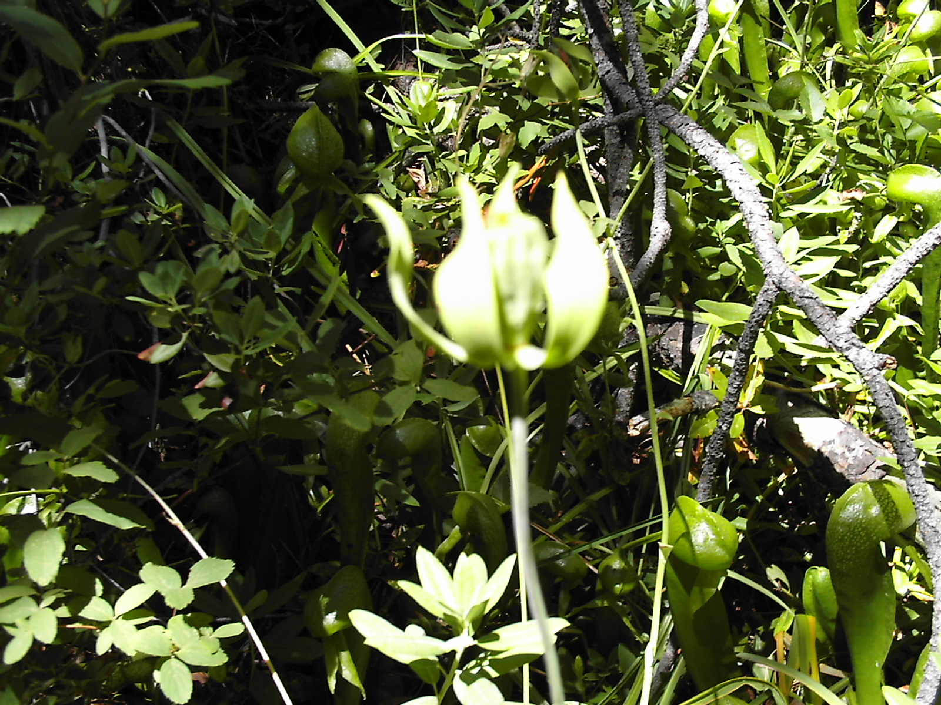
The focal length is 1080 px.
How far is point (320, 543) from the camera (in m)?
1.276
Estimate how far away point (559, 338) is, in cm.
59.1
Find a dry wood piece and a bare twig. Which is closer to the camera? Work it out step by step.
Dry wood piece: pixel (826, 440), depth ~ 125.7 cm
Bare twig: pixel (734, 388), depth ~ 107.8 cm
Depths: 107.8 < 125.7
Closer to the camera: bare twig
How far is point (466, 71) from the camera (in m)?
1.304
